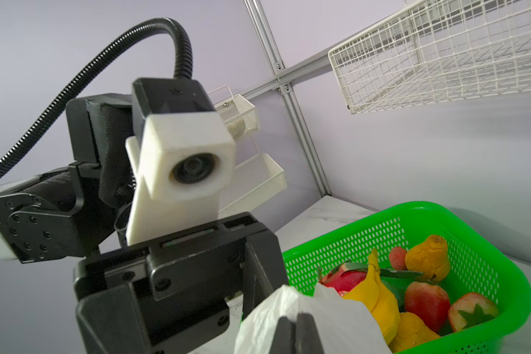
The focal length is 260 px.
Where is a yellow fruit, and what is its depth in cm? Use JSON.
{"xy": [426, 259], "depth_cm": 41.5}
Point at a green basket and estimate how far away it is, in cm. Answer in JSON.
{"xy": [482, 272], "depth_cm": 35.1}
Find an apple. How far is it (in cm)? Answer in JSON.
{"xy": [426, 298], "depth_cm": 36.8}
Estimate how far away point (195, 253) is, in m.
0.142
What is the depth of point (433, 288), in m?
0.374
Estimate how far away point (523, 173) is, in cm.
37.1
